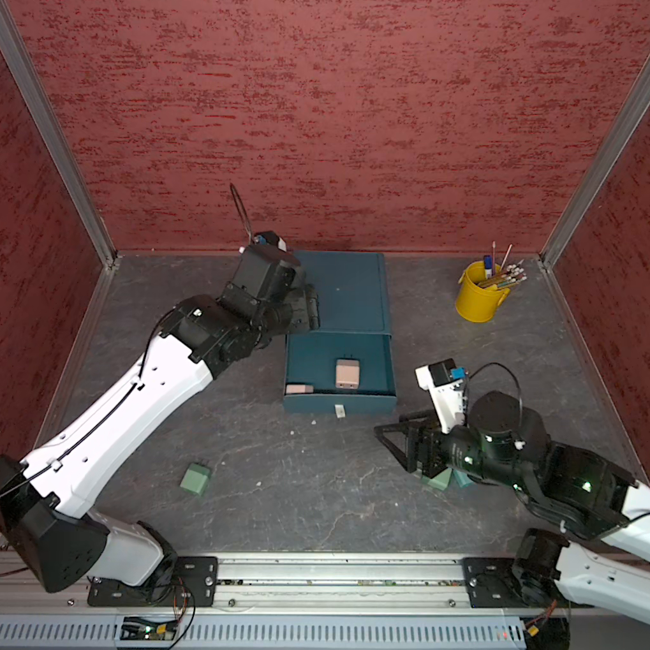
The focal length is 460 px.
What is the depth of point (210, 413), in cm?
94.5
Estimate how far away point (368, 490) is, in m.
0.85
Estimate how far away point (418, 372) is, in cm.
63.7
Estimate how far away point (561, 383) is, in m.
1.00
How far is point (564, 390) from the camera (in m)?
0.99
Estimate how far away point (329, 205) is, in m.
1.15
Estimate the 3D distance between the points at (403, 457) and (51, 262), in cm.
84.1
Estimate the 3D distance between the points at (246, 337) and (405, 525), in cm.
53.0
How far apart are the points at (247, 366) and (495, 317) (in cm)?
59.8
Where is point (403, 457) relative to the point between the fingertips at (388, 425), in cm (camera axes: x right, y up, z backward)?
0.9, -2.5, 6.3
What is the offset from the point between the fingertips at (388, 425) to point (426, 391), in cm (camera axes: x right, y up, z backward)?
3.9, 6.5, 6.8
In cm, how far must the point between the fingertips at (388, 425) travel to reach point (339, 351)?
17.8
